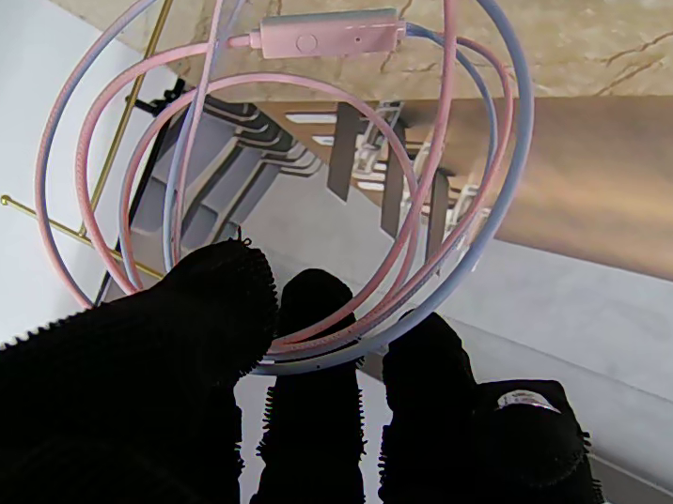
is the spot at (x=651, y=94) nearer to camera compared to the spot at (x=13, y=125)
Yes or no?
yes

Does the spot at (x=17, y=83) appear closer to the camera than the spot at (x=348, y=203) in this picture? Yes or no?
no

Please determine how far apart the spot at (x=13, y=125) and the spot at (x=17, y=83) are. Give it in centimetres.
11

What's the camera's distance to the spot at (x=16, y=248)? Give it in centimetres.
143

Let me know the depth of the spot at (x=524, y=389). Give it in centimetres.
11

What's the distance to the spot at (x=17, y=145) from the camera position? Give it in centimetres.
137

